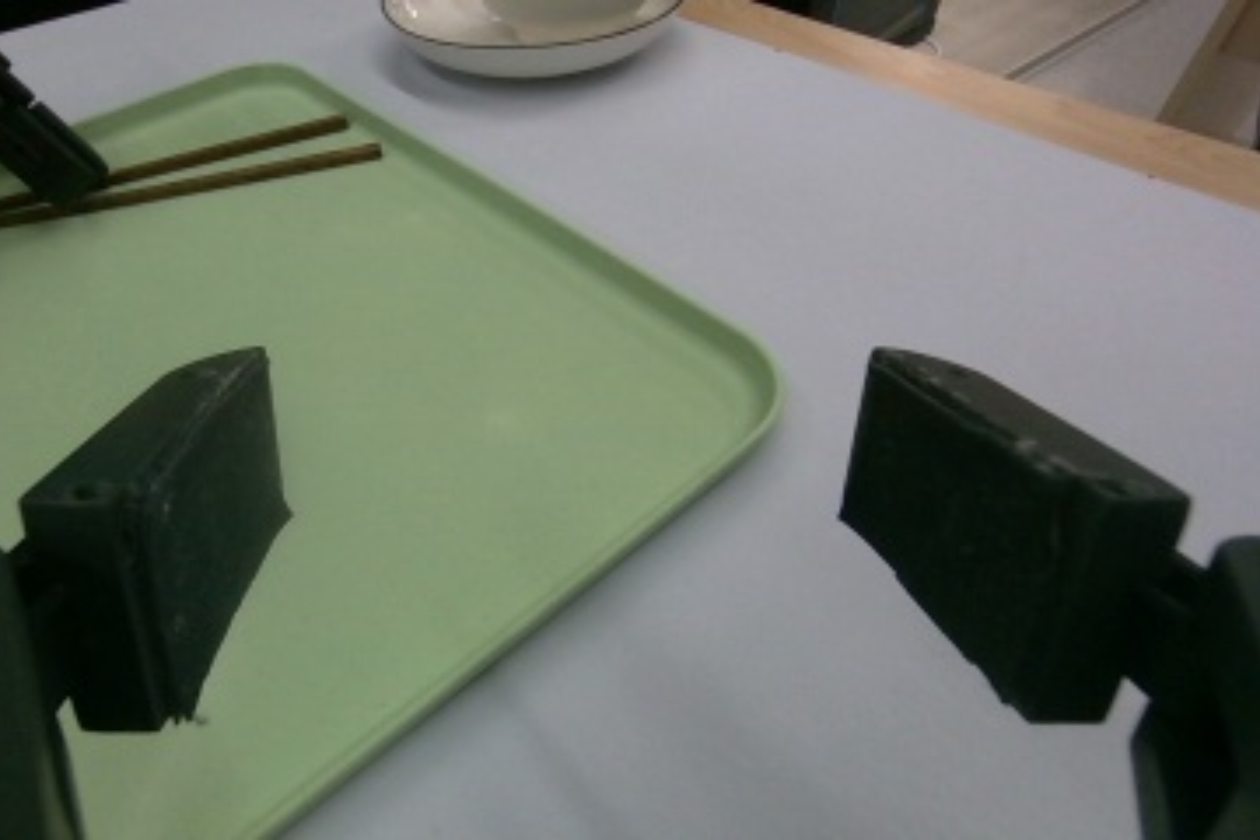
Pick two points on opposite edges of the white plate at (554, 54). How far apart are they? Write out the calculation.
Real size ≈ 14.1 cm
Edges: (404, 38), (656, 38)
Apparent size = 656 − 404 = 252 px
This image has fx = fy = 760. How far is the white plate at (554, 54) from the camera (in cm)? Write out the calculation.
Distance = focal length × real size / apparent size = 760 × 14.1 / 252 = 42.5 cm
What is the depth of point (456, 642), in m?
0.20
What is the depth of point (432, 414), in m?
0.26
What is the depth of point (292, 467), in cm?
24.4
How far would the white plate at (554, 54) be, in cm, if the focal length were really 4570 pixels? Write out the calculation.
Distance = focal length × real size / apparent size = 4570 × 14.1 / 252 = 255.7 cm
